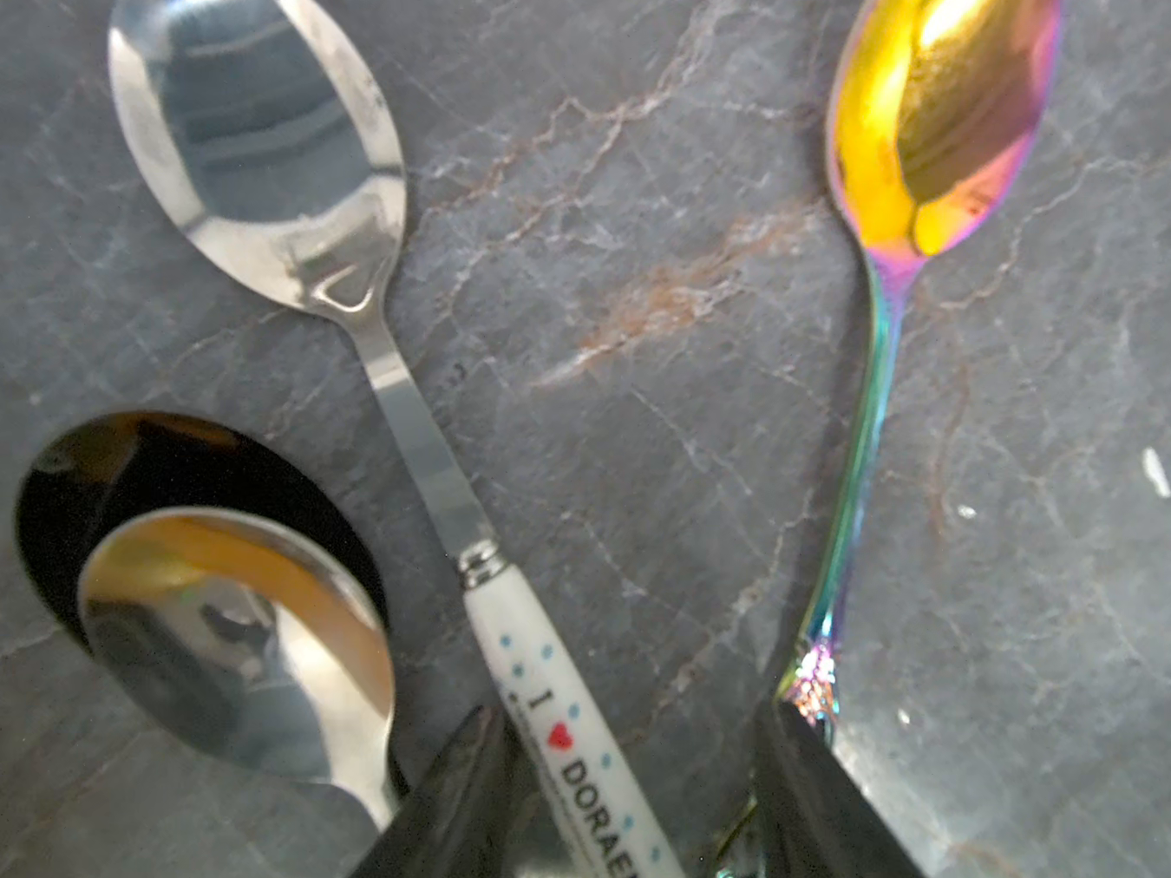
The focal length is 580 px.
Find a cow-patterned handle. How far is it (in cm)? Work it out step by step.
Location: (633, 875)
Edge pixels: (539, 775), (612, 736)
Size in the image = sqrt((612 - 539)^2 + (775 - 736)^2) = 83 px
Real size ≈ 1.2 cm
Distance = focal length * real size / size in the image = 580 * 1.2 / 83 = 8.4 cm
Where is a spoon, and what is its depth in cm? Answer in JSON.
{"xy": [251, 108], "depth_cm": 9.3}
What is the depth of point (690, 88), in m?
0.103
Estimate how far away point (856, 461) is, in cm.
10.2
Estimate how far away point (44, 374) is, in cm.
9.5
